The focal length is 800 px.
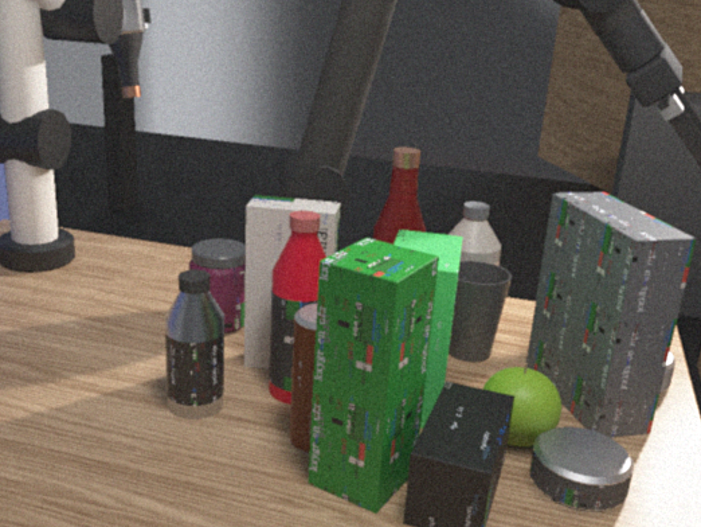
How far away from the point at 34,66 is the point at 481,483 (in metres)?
0.78

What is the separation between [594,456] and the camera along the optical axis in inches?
27.59

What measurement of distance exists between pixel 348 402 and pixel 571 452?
8.32 inches

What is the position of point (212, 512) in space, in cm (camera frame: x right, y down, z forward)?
(-11.3, 20.4, 64.8)

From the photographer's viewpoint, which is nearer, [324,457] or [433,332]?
[324,457]

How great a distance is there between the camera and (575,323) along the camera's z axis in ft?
2.69

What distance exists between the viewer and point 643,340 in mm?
761

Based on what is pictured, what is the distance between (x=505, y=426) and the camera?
674mm

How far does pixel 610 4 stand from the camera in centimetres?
101.8

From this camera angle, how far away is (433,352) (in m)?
0.76

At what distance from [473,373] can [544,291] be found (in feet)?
0.40

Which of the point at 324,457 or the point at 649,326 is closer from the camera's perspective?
the point at 324,457

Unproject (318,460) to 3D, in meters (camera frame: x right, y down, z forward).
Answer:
(-0.027, 0.168, 0.677)

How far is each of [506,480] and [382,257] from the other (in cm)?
24.5

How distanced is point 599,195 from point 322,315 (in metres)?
0.38

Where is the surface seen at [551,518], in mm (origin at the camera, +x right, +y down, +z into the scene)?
(168, 213, 672)

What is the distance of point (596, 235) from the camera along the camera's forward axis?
0.78 metres

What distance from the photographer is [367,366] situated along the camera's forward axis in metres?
0.62

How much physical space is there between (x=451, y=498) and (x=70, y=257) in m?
0.72

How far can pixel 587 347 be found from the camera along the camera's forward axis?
799 mm
